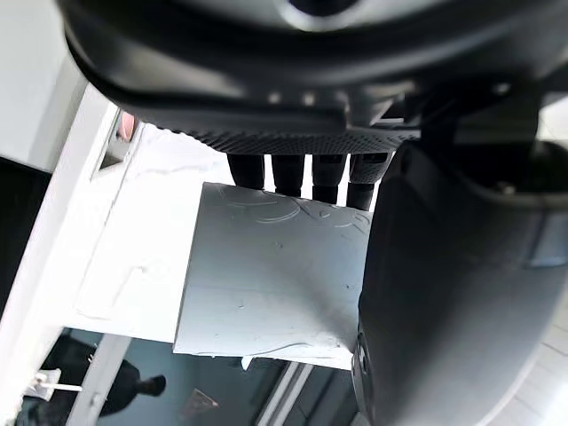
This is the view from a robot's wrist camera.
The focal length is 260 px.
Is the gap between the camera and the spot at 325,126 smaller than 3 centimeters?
No.
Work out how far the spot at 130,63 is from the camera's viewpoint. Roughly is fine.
Approximately 5 centimeters.
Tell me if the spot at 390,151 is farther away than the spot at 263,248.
No.
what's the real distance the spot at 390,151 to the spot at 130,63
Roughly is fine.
Approximately 7 centimeters.
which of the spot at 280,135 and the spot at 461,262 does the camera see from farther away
The spot at 280,135.
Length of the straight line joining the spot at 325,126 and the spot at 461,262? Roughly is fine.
Approximately 4 centimeters.
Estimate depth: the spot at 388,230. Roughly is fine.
Approximately 6 centimeters.
